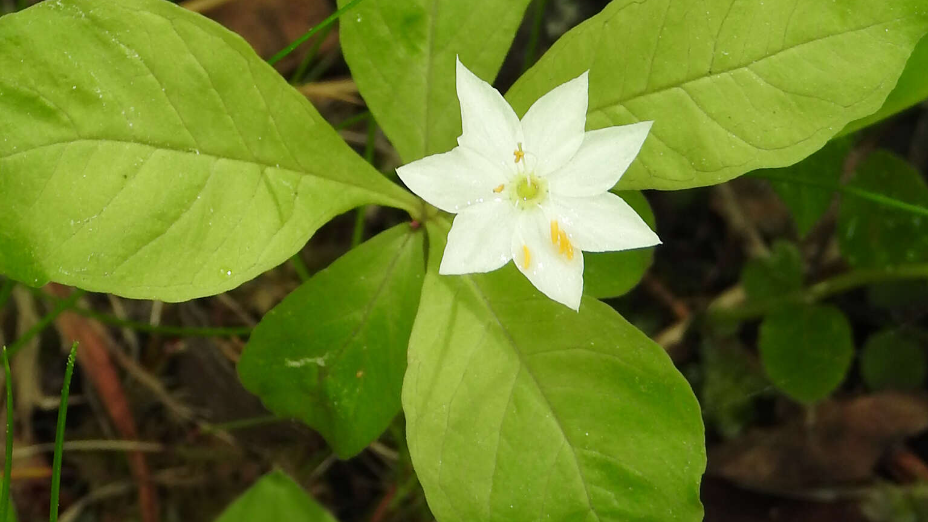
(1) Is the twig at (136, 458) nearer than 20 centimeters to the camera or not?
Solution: Yes.
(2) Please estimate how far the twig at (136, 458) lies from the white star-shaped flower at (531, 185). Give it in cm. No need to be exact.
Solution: approx 5 centimeters
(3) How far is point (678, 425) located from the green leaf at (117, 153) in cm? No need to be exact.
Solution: Somewhere around 3 centimeters.
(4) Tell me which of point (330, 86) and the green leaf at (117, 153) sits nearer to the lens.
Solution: The green leaf at (117, 153), I think.
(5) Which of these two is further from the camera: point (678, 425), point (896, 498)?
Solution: Point (896, 498) is the farther one.
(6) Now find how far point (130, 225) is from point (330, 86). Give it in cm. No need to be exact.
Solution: Around 4 centimeters, point to point.
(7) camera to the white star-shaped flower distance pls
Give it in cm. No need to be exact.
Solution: Close to 8 centimeters.
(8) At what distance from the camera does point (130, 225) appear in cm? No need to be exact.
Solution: It's about 8 centimeters away.
